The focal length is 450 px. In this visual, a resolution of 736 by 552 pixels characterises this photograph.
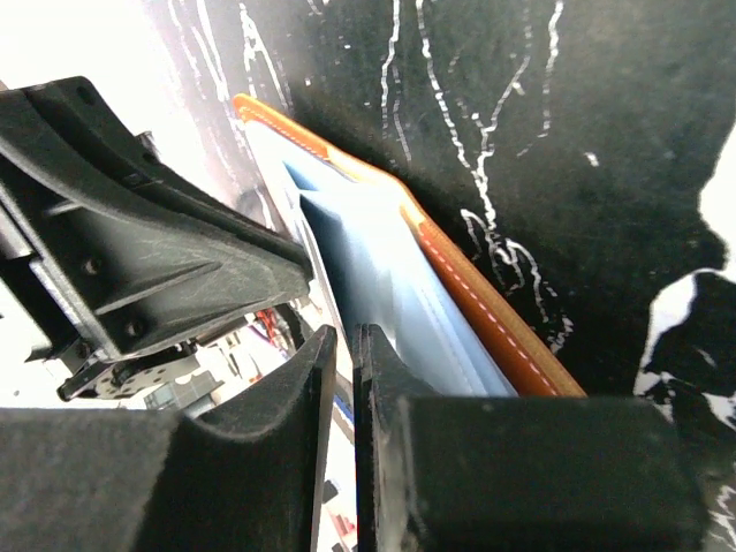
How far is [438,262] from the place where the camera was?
106 mm

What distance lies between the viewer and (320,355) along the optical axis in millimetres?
110

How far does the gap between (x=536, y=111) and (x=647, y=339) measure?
0.137ft

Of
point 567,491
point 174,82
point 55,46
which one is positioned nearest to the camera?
point 567,491

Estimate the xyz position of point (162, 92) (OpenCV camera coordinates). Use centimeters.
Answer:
(-15.1, -13.5, 33.3)

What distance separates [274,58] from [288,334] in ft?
0.77

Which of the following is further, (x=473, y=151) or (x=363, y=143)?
(x=363, y=143)

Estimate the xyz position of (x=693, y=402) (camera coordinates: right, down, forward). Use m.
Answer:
(0.053, 0.021, 0.072)

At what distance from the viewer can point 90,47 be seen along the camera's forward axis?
1.585ft

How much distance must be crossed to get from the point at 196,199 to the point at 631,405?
6.86 inches

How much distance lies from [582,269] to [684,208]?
0.02 meters

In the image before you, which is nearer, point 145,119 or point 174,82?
point 174,82

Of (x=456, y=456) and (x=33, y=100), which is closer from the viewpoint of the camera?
(x=456, y=456)

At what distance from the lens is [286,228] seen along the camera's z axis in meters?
0.22

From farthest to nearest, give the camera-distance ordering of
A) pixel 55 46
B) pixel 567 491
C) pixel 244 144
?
pixel 55 46, pixel 244 144, pixel 567 491

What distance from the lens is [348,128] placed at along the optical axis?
12.5 cm

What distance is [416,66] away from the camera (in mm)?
91

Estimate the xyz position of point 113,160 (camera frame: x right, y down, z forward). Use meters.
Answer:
(-0.097, -0.044, 0.172)

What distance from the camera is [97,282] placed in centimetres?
16.6

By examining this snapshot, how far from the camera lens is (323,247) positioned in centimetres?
15.5

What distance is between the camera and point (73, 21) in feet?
1.52

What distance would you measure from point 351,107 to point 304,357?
0.214 ft

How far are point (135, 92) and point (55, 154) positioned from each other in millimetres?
372
